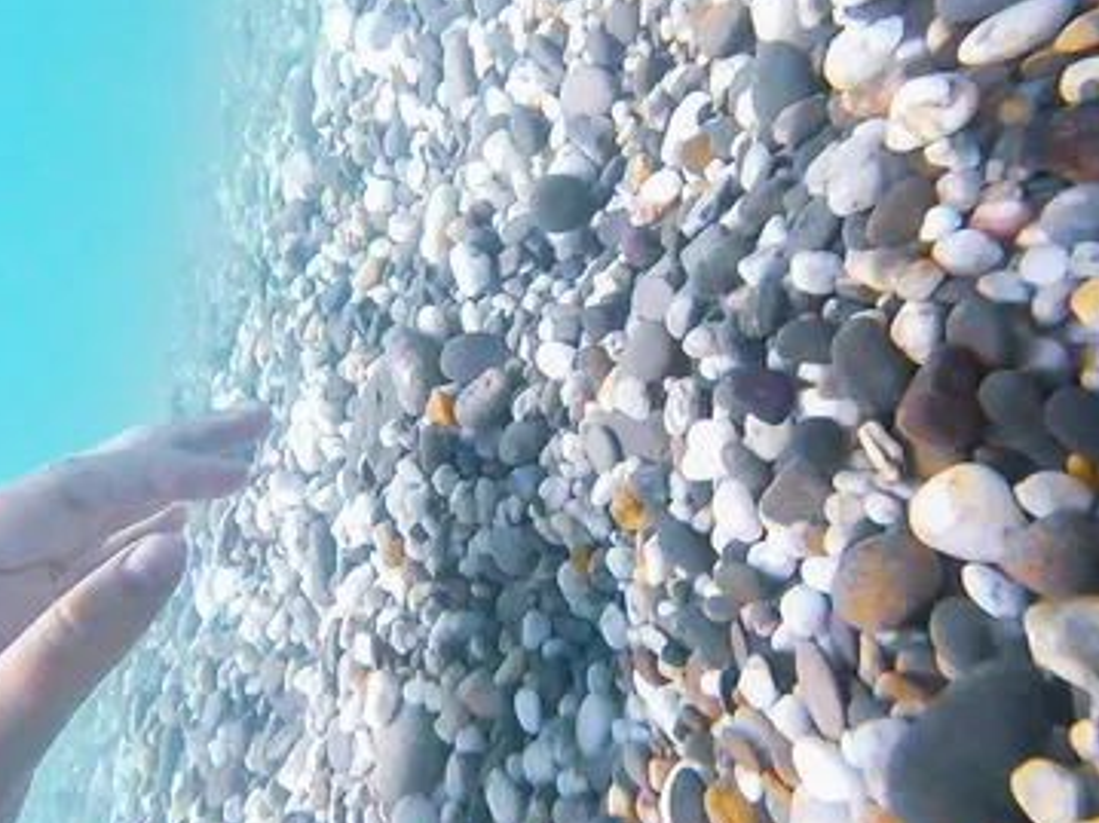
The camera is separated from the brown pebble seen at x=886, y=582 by 407 mm.
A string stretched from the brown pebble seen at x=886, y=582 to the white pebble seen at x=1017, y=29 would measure 189 mm.
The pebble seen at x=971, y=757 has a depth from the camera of 369 mm.
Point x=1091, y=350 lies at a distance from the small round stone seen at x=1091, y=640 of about 88 mm.
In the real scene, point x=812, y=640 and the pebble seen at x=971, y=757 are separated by 78 mm, point to point.
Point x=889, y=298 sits 437 mm from the camera.
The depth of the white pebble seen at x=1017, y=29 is 422 mm.
